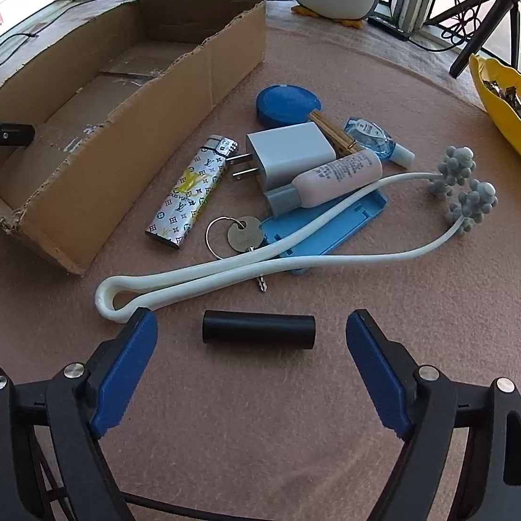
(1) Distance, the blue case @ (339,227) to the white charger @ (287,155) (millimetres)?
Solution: 50 millimetres
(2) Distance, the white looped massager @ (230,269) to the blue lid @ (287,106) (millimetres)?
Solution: 127 millimetres
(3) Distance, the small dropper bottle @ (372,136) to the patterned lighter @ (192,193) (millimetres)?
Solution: 126 millimetres
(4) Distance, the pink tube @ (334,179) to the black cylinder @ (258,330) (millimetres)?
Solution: 87 millimetres
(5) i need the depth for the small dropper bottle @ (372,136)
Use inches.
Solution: 7.1 inches
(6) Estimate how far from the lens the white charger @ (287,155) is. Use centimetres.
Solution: 16.2 centimetres
